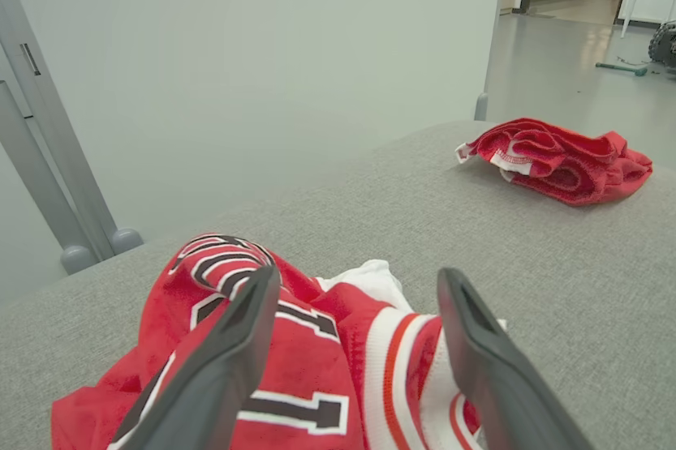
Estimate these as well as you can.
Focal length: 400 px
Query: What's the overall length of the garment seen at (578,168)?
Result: 189 millimetres
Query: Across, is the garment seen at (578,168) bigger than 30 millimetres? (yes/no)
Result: yes
